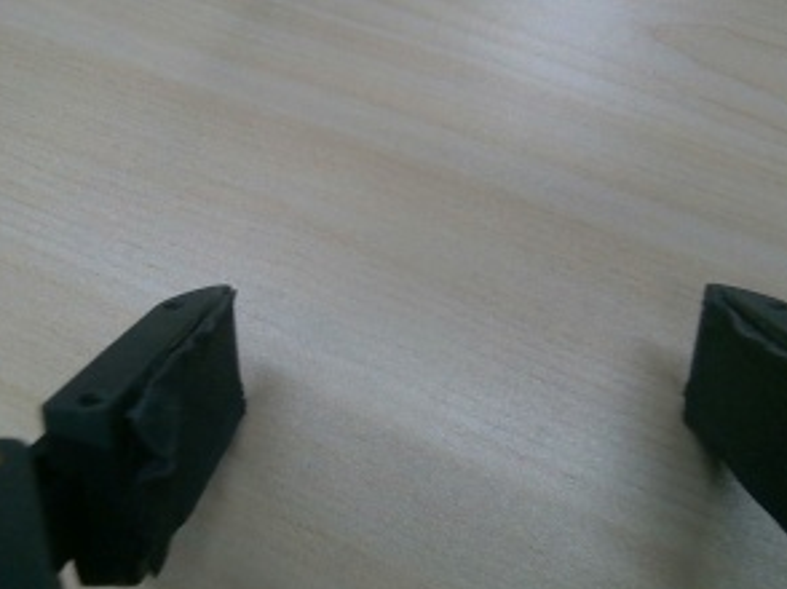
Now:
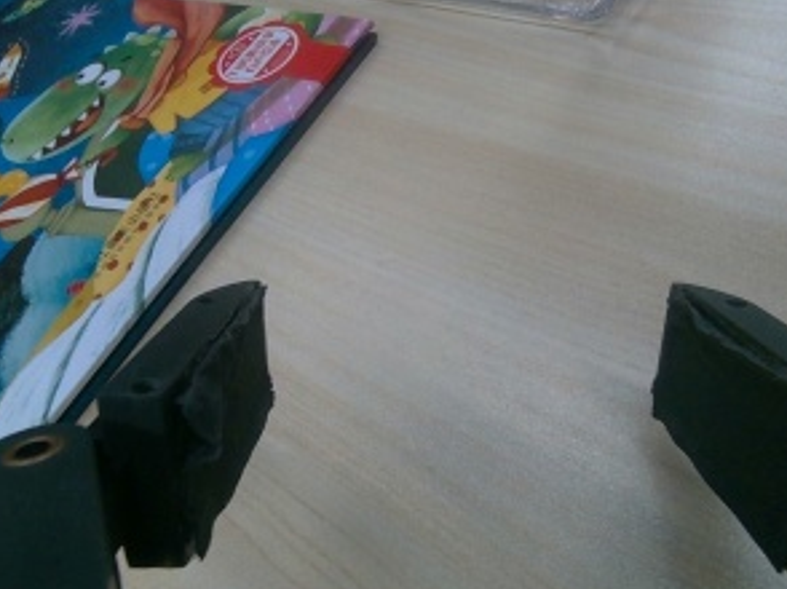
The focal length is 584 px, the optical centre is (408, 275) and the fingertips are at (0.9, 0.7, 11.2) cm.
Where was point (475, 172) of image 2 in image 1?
[118, 104]
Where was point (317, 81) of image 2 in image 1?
out of view
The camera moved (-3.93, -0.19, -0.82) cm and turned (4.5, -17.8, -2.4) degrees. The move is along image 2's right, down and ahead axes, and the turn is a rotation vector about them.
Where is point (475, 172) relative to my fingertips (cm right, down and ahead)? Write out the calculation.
Same point in image 1: (118, 104)
Lens distortion: small
Without the rotation = (118, 104) rotated by (-4.5, 17.8, 2.4) degrees = (328, 159)
Shift in x = 328 - 475 = -147 px
Pixels from centre = 328 - 408 = -80 px
Depth = (focal length × move right - pixels from centre × move ahead) / shift = (584 × (-3.93) - (-80) × (-0.82)) / (-147) = (-2295.12 - 65.6) / (-147) = -2360.72 / (-147) = 16.1 cm
Right of the camera = (x - centre x) × depth / focal length = (475 - 408) × 16.1 / 584 = 1.8 cm
Down from the camera = (y - centre y) × depth / focal length = (172 - 275) × 16.1 / 584 = -2.8 cm
From the fingertips = (right, down, depth) - fingertips = (1.8, -2.8, 16.1) - (0.9, 0.7, 11.2) = (0.9, -3.5, 4.9) cm
Between the fingers? no
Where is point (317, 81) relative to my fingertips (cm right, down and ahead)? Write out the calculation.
Same point in image 1: out of view, so can't triangulate
Estimated depth ≈ 19.8 cm
Right of the camera = (x - centre x) × depth / focal length = (317 - 408) × 19.8 / 584 = -3.1 cm
Down from the camera = (y - centre y) × depth / focal length = (81 - 275) × 19.8 / 584 = -6.6 cm
From the fingertips = (right, down, depth) - fingertips = (-3.1, -6.6, 19.8) - (0.9, 0.7, 11.2) = (-4.0, -7.3, 8.6) cm
Between the fingers? no
